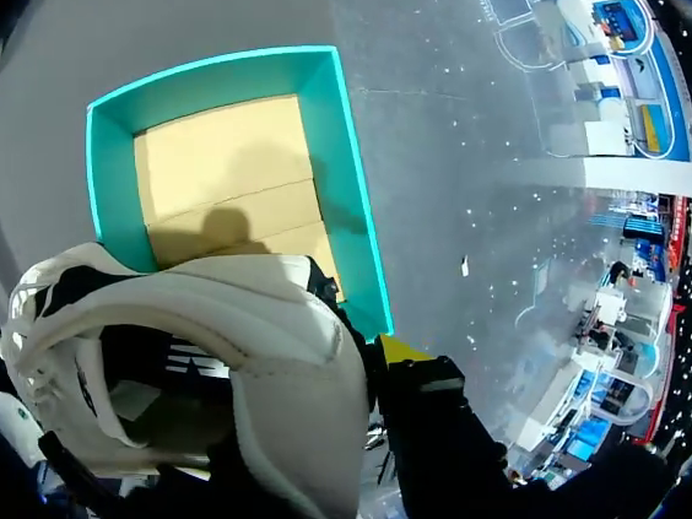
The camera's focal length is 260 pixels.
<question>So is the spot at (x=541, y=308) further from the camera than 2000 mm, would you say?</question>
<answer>no</answer>
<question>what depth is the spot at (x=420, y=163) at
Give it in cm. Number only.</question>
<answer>46</answer>
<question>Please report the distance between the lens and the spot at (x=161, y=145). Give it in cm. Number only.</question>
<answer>28</answer>
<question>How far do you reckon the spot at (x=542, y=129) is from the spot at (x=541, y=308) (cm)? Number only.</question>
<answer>69</answer>
